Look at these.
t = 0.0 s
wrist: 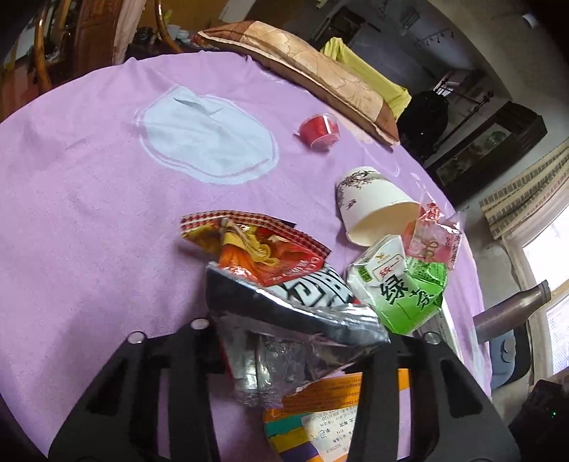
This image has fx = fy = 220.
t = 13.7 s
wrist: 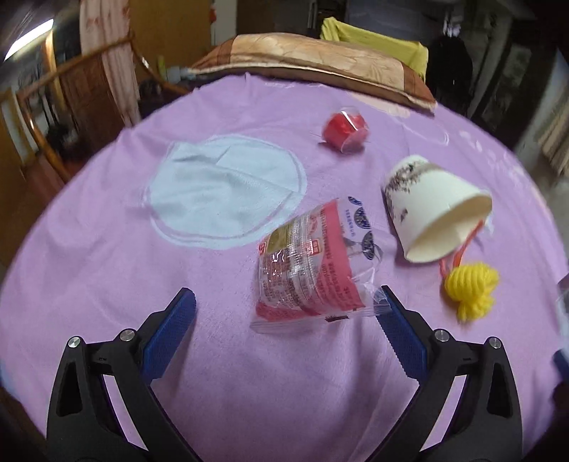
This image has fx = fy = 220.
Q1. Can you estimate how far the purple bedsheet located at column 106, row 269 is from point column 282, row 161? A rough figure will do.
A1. About 7 in.

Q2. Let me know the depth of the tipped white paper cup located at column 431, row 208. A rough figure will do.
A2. About 5 in.

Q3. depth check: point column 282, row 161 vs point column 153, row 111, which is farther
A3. Point column 153, row 111.

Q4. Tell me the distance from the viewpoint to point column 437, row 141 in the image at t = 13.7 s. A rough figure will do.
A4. About 12 in.

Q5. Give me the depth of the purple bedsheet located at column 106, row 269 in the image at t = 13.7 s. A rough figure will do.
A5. About 5 in.

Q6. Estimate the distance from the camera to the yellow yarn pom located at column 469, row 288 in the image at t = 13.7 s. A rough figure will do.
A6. About 4 in.

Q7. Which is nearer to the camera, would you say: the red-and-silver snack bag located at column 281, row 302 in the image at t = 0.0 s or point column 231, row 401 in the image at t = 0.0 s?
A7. The red-and-silver snack bag located at column 281, row 302 in the image at t = 0.0 s.

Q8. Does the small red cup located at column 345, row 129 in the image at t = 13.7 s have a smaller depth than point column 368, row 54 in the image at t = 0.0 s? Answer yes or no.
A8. Yes.

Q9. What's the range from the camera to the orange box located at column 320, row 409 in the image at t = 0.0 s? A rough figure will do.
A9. About 3 in.

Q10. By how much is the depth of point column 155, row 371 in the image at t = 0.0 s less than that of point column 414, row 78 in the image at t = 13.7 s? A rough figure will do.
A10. 12 in.

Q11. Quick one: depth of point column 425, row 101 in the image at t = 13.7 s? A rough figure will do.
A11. About 15 in.

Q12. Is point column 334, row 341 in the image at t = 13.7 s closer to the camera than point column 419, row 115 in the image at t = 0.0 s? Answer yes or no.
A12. Yes.

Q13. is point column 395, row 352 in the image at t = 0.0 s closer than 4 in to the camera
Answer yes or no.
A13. Yes.

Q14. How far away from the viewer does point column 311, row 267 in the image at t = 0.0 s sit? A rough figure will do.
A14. About 4 in.

